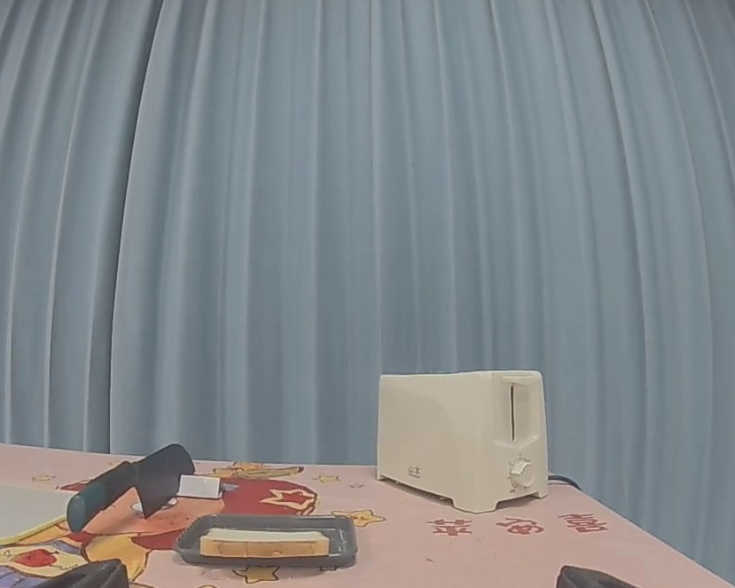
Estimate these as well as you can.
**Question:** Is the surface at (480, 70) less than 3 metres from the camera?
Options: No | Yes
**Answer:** Yes

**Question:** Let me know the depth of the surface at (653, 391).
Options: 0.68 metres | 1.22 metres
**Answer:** 1.22 metres

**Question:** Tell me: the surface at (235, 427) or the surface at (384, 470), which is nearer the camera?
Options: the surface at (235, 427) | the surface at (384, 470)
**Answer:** the surface at (384, 470)

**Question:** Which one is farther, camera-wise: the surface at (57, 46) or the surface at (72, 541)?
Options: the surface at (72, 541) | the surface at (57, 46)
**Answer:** the surface at (57, 46)

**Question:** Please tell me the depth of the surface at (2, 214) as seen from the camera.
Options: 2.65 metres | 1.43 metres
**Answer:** 1.43 metres

